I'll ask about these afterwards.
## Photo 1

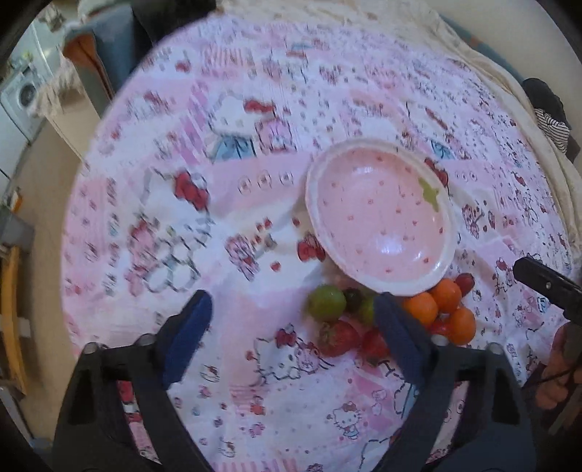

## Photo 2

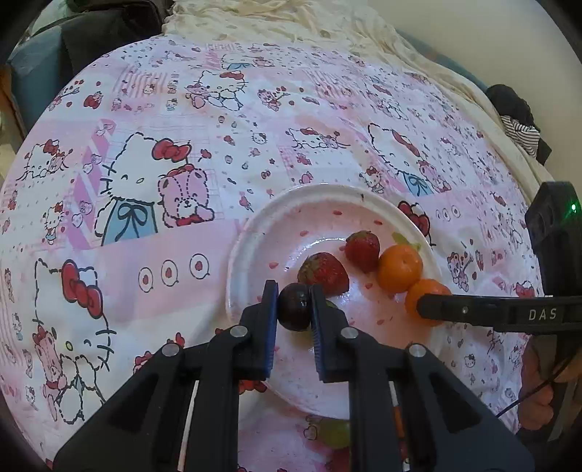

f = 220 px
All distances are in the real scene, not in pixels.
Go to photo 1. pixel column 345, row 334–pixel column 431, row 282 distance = 111 millimeters
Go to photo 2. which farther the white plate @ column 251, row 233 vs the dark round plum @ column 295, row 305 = The white plate
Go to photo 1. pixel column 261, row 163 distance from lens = 238 millimeters
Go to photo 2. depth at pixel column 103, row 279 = 120 millimeters
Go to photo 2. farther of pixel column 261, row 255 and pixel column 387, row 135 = Pixel column 387, row 135
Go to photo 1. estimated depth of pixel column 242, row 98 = 275 millimeters
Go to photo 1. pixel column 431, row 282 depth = 202 millimeters
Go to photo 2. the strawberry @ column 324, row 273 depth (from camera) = 156 millimeters
